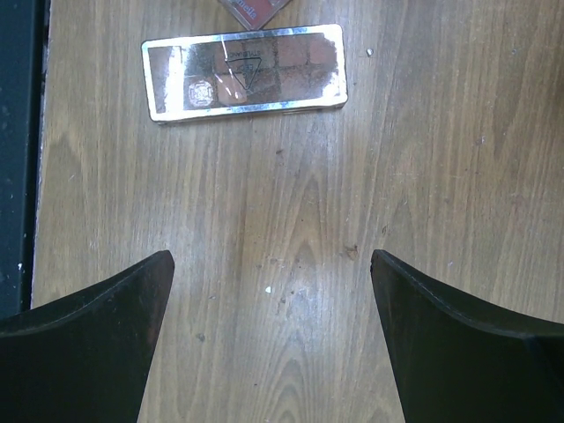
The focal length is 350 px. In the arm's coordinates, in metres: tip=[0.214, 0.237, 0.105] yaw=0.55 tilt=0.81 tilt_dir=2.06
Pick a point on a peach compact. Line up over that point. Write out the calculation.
Peach compact: pixel (288, 70)
Spot straight below the gripper: (267, 233)
Offset right in the image ≈ 0.016 m
Offset up in the image ≈ 0.109 m
Image right, in the arm's axes = (cos(yaw), sin(yaw)) = (cos(0.55), sin(0.55)) = (0.853, 0.523)
Image up, in the arm's axes = (-sin(yaw), cos(yaw)) = (-0.523, 0.853)
Move = offset right · image right + offset up · image up = 0.016 · (0.853, 0.523) + 0.109 · (-0.523, 0.853) = (-0.043, 0.101) m
New position = tip + move = (0.214, 0.237) + (-0.043, 0.101) = (0.171, 0.338) m
Distance to move = √((-0.043)² + 0.101²) = 0.110 m
Already lined up (within 0.02 m)? 0.110 ≥ 0.02, so no
